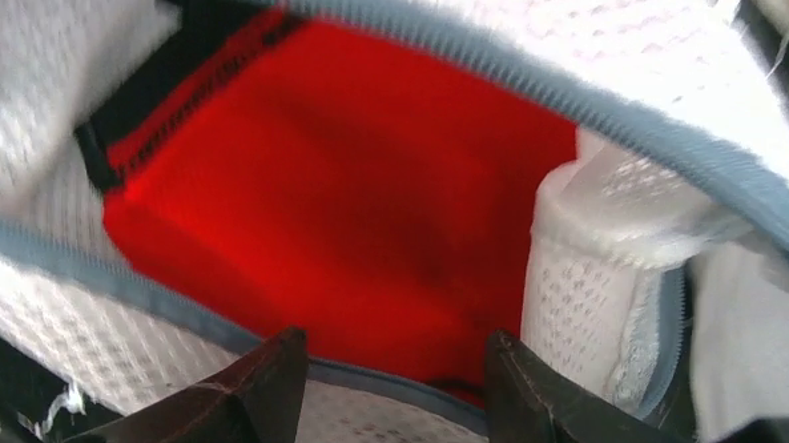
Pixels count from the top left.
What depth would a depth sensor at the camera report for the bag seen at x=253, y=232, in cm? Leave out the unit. 17.0
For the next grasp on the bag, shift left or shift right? left
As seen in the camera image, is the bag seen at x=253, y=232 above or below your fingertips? above
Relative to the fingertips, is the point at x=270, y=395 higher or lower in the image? lower
